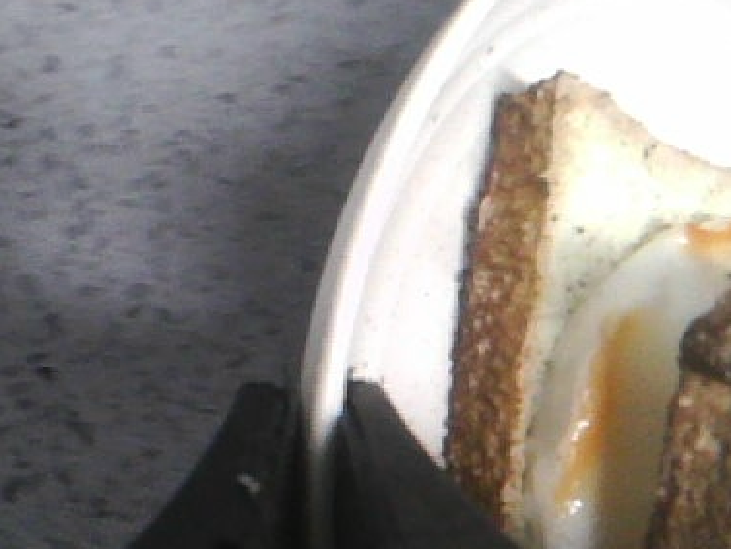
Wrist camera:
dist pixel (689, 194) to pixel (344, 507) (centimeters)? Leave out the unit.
8.8
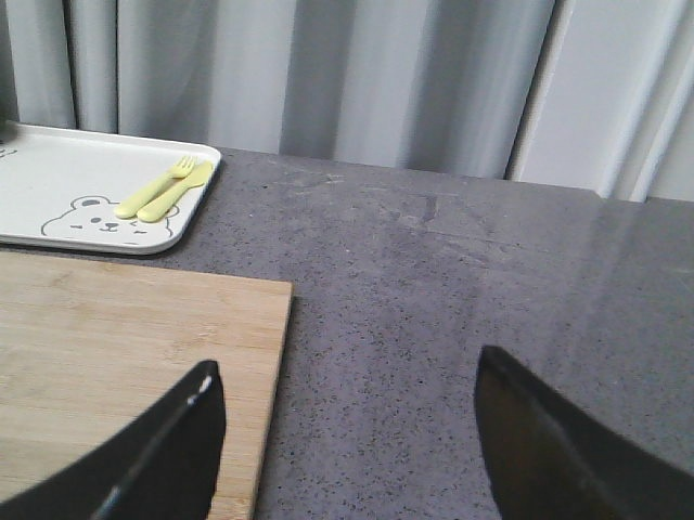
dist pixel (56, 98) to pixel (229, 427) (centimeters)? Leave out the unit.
59.3
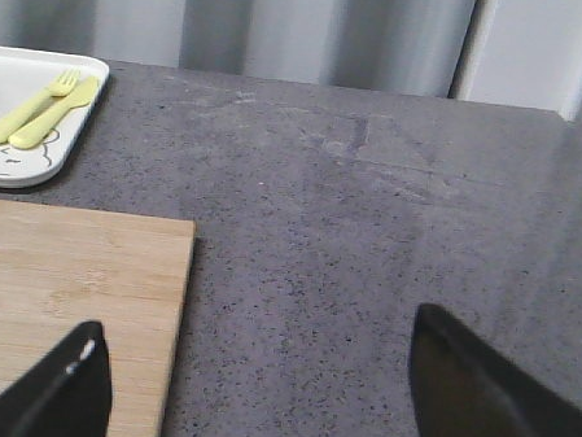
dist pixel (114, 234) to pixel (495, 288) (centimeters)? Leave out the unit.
26.2
